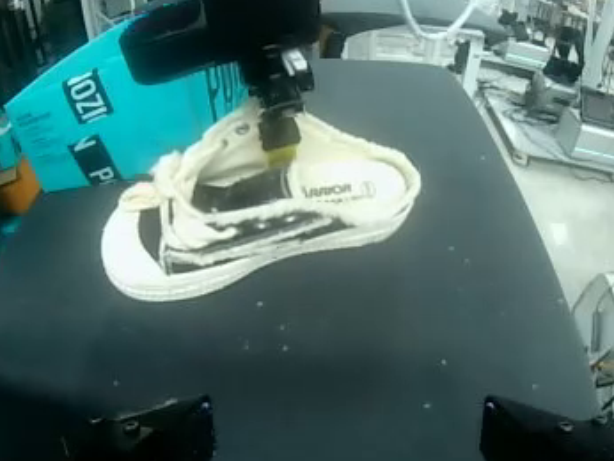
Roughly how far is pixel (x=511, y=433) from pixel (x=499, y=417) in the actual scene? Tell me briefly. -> The segment joining pixel (x=511, y=433) and pixel (x=499, y=417) has a length of 0.8 centimeters.
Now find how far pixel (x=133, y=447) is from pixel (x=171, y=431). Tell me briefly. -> The straight-line distance between pixel (x=171, y=431) and pixel (x=133, y=447) is 1.2 centimeters.
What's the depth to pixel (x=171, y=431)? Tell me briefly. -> Seen from the camera, pixel (x=171, y=431) lies at a depth of 7.5 centimeters.
